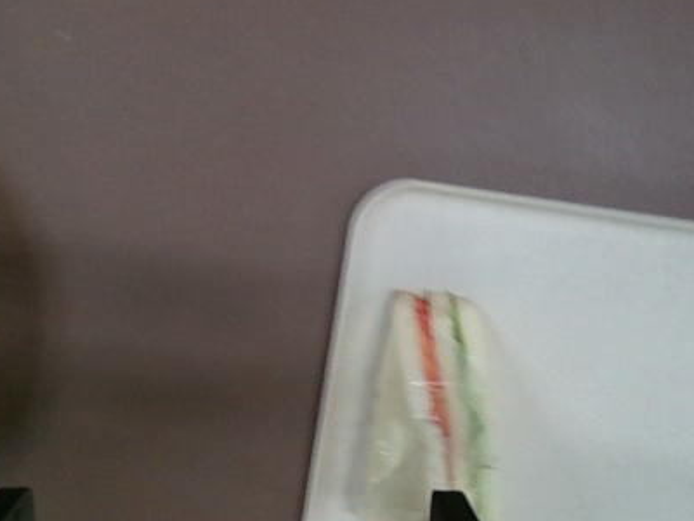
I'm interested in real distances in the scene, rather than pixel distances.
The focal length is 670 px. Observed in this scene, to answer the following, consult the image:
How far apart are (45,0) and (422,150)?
24.1 cm

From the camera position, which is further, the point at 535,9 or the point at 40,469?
the point at 40,469

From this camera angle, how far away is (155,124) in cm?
39.7

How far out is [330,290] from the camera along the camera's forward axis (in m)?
0.403

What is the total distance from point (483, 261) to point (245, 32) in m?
0.191

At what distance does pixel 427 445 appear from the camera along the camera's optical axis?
1.335 ft

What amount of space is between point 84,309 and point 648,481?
356 millimetres

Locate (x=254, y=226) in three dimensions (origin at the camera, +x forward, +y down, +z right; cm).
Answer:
(40.1, -2.0, -5.6)

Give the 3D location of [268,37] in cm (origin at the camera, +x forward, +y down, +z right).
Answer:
(38.9, -12.9, -4.6)

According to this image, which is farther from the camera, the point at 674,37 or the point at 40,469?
the point at 40,469

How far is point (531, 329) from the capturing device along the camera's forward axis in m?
0.398

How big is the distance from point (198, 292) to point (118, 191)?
0.079 meters

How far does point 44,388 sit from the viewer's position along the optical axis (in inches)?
16.48

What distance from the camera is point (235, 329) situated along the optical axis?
0.409 m

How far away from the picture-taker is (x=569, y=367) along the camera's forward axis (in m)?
0.399

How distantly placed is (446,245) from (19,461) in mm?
310

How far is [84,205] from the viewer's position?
1.327ft

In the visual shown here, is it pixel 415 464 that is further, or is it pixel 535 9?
pixel 415 464

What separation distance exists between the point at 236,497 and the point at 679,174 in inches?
12.70

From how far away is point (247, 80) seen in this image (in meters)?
0.392

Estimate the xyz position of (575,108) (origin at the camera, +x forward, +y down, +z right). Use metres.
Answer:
(0.386, -0.084, 0.125)
